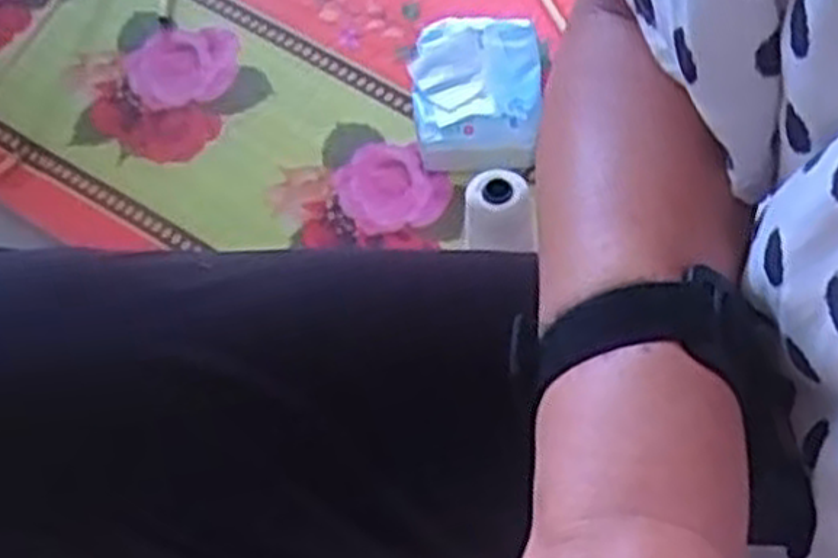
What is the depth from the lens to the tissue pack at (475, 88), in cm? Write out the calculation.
Edges: (465, 18), (466, 178)
Real size across the line of sight ≈ 14.2 cm
Size in pixels = sqrt((466 - 465)^2 + (178 - 18)^2) = 160 px
Focal length ≈ 1060 px
Depth = focal length * real size / size in pixels = 1060 * 14.2 / 160 = 94.1 cm
